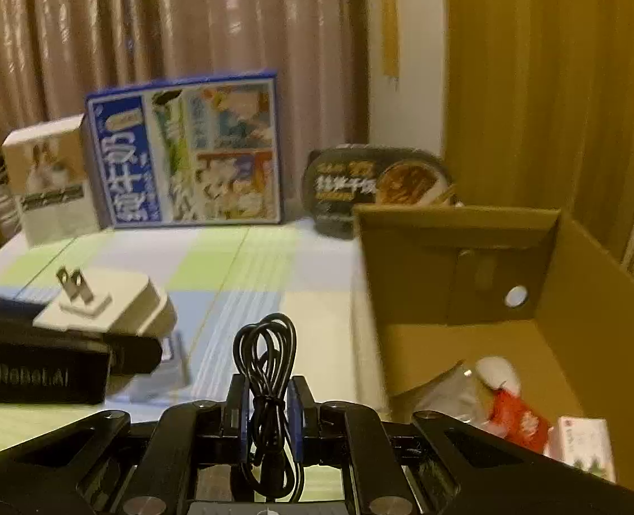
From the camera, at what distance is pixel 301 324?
429 millimetres

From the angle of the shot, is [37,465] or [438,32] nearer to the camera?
[37,465]

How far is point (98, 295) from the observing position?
184 millimetres

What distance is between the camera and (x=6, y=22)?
3.709 ft

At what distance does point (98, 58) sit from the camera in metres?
1.255

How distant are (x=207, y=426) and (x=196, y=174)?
0.544 meters

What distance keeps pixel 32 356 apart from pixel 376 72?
4.212 feet

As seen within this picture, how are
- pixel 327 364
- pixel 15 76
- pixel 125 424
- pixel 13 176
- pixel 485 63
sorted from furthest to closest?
pixel 15 76
pixel 485 63
pixel 13 176
pixel 327 364
pixel 125 424

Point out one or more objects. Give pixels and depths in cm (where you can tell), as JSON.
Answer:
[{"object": "coiled black cable", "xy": [266, 357]}, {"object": "small white carton", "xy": [587, 445], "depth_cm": 21.2}, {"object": "open cardboard box", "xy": [454, 234], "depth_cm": 37.1}, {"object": "red-and-white packet", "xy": [516, 414], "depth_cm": 23.4}]

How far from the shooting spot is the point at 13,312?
0.566 ft

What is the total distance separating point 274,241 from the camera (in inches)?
23.14

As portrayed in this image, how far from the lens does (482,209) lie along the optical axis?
1.184 feet

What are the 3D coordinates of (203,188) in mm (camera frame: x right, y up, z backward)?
(-163, 102, -597)

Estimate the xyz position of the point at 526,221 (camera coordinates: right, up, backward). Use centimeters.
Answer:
(19.8, 3.6, -36.3)

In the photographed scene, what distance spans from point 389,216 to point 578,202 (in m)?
0.606

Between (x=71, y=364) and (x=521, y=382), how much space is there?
0.365m

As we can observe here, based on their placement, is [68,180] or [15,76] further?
[15,76]

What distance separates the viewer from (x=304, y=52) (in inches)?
52.08
